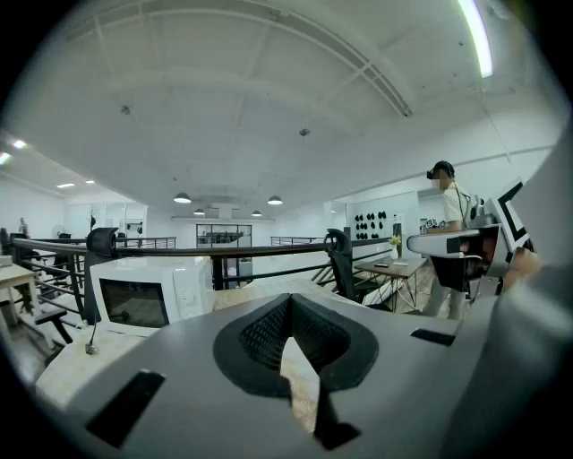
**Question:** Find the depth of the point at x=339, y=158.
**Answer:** 3.402 meters

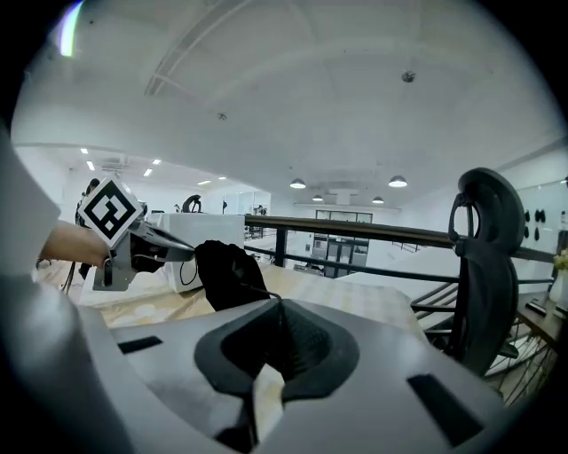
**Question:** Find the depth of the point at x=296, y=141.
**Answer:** 3.295 meters

